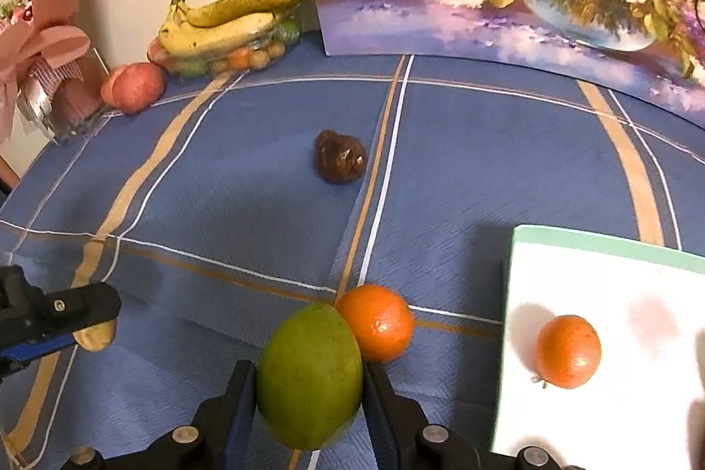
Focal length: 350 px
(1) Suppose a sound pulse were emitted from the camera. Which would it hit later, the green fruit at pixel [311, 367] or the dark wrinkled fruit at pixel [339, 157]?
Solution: the dark wrinkled fruit
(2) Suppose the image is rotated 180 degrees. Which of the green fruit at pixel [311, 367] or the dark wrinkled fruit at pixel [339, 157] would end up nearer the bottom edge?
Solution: the dark wrinkled fruit
